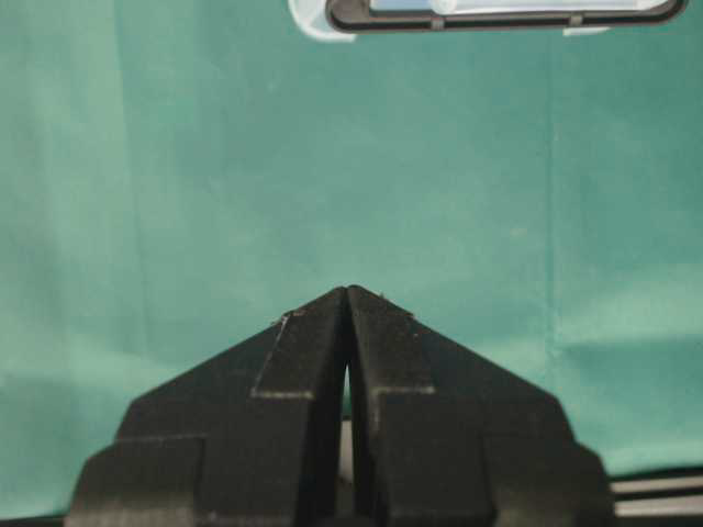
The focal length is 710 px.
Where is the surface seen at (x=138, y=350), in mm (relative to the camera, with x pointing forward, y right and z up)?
(358, -105, -38)

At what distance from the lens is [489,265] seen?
357mm

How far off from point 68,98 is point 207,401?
0.950 feet

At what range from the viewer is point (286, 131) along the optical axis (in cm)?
34.3

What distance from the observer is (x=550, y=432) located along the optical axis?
3.31 inches

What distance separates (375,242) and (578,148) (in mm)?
109

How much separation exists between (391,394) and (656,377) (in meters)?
0.321

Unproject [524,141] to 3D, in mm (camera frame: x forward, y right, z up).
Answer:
(348, 86, 65)

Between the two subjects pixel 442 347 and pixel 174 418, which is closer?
pixel 174 418

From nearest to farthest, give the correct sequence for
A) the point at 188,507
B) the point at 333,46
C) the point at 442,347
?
1. the point at 188,507
2. the point at 442,347
3. the point at 333,46

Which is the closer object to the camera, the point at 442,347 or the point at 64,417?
the point at 442,347

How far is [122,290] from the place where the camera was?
352mm

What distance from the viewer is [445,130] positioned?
0.345 metres

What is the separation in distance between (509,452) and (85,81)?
1.022ft

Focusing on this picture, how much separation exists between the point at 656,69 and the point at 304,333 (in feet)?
0.982

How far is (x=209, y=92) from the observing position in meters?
0.338

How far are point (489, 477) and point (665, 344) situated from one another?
32.7cm

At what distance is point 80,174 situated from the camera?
0.342 metres

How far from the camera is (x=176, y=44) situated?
334 mm

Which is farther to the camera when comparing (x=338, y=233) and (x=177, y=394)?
(x=338, y=233)

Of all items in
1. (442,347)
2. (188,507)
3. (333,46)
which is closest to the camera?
(188,507)

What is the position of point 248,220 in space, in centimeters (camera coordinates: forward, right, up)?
(34.9, -4.8, 2.6)

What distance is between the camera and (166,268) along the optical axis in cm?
35.1
